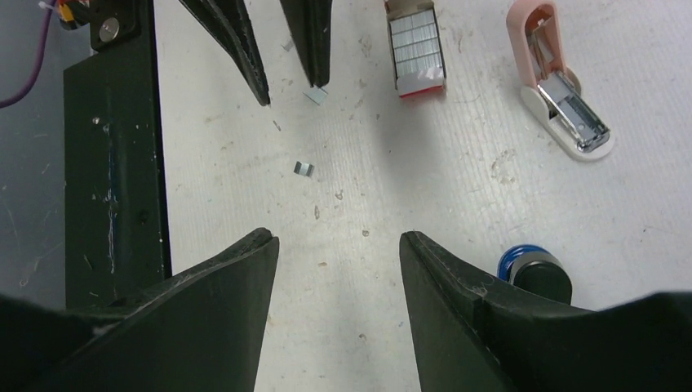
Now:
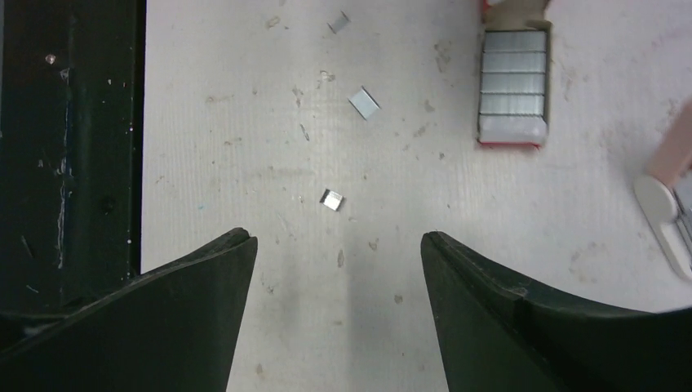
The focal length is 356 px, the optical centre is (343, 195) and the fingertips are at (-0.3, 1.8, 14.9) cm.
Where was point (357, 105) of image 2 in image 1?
[311, 96]
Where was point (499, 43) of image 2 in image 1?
[401, 26]
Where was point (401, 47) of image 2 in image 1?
[335, 48]
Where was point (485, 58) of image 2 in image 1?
[394, 38]
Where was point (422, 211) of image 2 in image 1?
[370, 160]
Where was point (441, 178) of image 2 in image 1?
[380, 132]
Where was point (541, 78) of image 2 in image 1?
[436, 41]
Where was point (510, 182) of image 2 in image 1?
[431, 121]
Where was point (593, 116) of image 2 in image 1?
[483, 58]
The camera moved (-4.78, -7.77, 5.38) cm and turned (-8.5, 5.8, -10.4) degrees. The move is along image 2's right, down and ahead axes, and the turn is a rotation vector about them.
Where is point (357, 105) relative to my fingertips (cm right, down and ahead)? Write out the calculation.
In image 1: (311, 96)
Lens distortion: small
Without the rotation = (311, 96) rotated by (8.5, -5.8, 10.4) degrees = (296, 27)
Shift in y = 27 - 105 = -78 px
Pixels from centre = 27 - 195 = -168 px
Depth = (focal length · move down - pixels from centre · move ahead) / shift = (356 · (-7.77) - (-168) · 5.38) / (-78) = (-2766.12 - (-903.84)) / (-78) = -1862.28 / (-78) = 23.9 cm
Right of the camera = (x - centre x) · depth / focal length = (357 - 343) · 23.9 / 356 = 0.9 cm
Down from the camera = (y - centre y) · depth / focal length = (105 - 195) · 23.9 / 356 = -6.0 cm
Offset = (right, down, depth) - fingertips = (0.9, -6.0, 23.9) - (-0.3, 1.8, 14.9) = (1.2, -7.8, 9.0) cm
Is that point where the fingertips would close? no
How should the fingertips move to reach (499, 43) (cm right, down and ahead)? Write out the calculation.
In image 1: (401, 26)
Lens distortion: small
Without the rotation = (401, 26) rotated by (8.5, -5.8, 10.4) degrees = (404, -29)
Shift in x = 404 - 499 = -95 px
Pixels from centre = 404 - 343 = 61 px
Depth = (focal length · move right - pixels from centre · move ahead) / shift = (356 · (-4.78) - 61 · 5.38) / (-95) = (-1701.68 - 328.18) / (-95) = -2029.86 / (-95) = 21.4 cm
Right of the camera = (x - centre x) · depth / focal length = (499 - 343) · 21.4 / 356 = 9.4 cm
Down from the camera = (y - centre y) · depth / focal length = (43 - 195) · 21.4 / 356 = -9.1 cm
Offset = (right, down, depth) - fingertips = (9.4, -9.1, 21.4) - (-0.3, 1.8, 14.9) = (9.7, -10.9, 6.5) cm
Is that point where the fingertips would close? no
